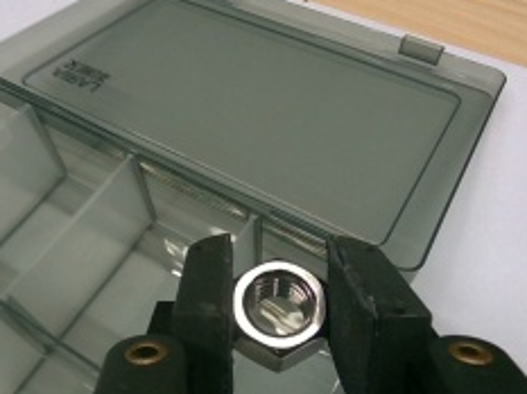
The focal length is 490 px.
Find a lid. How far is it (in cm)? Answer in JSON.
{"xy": [322, 118], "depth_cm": 22.3}
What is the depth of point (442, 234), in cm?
19.5
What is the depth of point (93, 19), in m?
0.250
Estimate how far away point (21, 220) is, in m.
0.203
